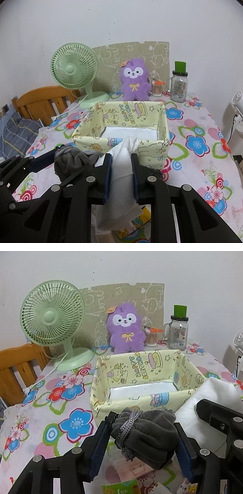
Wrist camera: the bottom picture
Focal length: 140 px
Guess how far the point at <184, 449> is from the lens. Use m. 0.071 meters.
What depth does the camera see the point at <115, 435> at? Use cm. 9.8 centimeters.
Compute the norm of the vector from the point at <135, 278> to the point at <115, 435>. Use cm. 60.7 centimeters.
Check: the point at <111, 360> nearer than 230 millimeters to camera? No.
